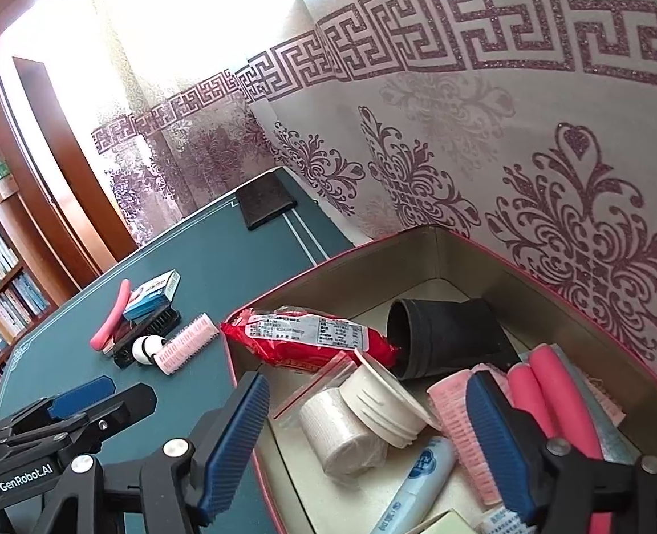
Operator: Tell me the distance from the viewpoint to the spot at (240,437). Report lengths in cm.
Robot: Roughly 8.7 centimeters from the viewpoint.
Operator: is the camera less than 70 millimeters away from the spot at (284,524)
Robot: no
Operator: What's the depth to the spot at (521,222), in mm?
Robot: It's roughly 160 millimeters from the lens.
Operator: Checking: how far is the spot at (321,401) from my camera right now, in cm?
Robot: It's about 18.2 centimeters away.
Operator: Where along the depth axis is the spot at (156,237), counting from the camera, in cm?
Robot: 62.9 centimeters or so.
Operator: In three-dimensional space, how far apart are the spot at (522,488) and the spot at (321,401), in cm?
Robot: About 13.5 centimeters, straight-line.
